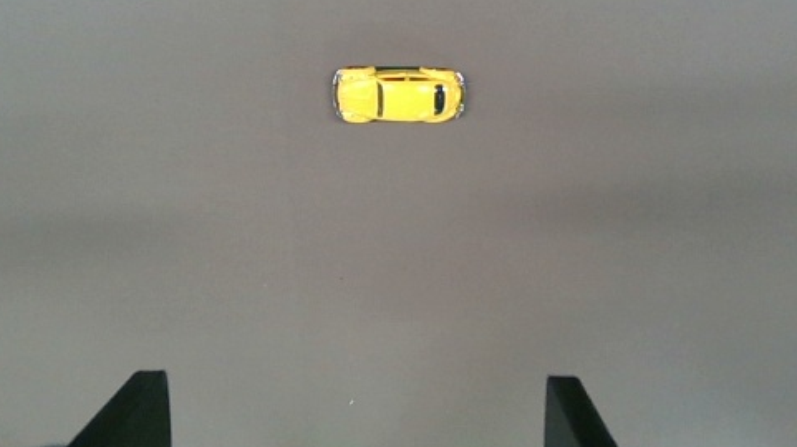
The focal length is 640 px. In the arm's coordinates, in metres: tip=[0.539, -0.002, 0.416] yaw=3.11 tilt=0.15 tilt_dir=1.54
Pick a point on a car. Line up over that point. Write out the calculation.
Car: at (398, 96)
Going straight down, the gripper lands at: (386, 105)
Offset right in the picture ≈ 0.011 m
Offset up in the picture ≈ 0.007 m
Picture right, in the arm's axes = (cos(yaw), sin(yaw)) = (cos(3.11), sin(3.11)) = (-1.000, 0.032)
Picture up, in the arm's axes = (-sin(yaw), cos(yaw)) = (-0.032, -1.000)
Move = offset right × picture right + offset up × picture up = 0.011 × (-1.000, 0.032) + 0.007 × (-0.032, -1.000) = (-0.011, -0.007) m
Goal = tip + move = (0.539, -0.002) + (-0.011, -0.007) = (0.528, -0.009) m
Length of the move = √((-0.011)² + (-0.007)²) = 0.013 m
Lined up before the move (within 0.02 m)? 0.013 < 0.02, so yes
